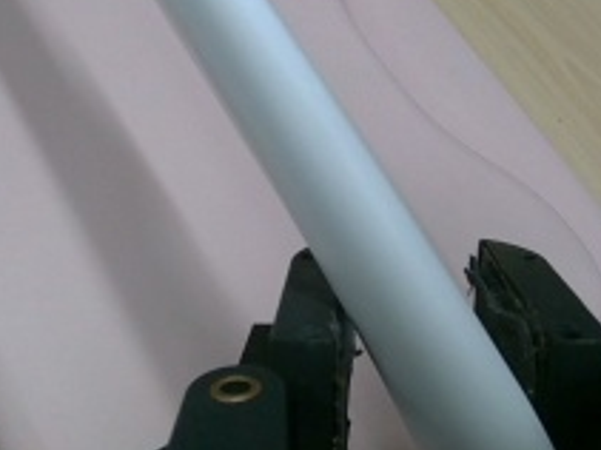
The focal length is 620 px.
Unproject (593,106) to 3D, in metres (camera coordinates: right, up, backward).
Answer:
(0.171, 0.069, -0.349)

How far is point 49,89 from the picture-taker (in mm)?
183

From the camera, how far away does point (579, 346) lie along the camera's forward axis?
0.072 meters

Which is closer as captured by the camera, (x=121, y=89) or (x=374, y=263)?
(x=374, y=263)

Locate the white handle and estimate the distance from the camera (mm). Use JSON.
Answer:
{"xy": [354, 229], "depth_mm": 77}

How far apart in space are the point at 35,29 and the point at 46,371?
102mm

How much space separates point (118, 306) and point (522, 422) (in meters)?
0.111

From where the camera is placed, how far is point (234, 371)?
0.243ft

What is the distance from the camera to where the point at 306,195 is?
0.080 metres

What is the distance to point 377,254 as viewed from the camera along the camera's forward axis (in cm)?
7.6

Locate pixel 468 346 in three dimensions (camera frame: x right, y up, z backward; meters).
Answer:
(0.021, -0.015, -0.073)

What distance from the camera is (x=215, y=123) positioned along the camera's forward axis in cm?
17.9

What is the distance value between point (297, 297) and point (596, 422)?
42 mm

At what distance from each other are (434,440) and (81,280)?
0.112 metres

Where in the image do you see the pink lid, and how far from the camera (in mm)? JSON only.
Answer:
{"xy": [44, 169], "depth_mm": 174}

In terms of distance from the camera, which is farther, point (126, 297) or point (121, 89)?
point (121, 89)

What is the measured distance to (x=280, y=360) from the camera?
0.251 ft

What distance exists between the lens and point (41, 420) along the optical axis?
13.9 centimetres

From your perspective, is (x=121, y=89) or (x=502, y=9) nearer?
(x=121, y=89)
